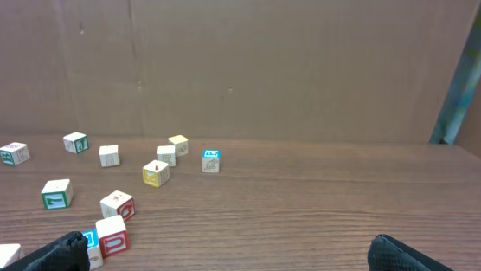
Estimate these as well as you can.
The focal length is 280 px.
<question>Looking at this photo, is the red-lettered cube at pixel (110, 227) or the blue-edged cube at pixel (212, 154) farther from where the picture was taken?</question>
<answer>blue-edged cube</answer>
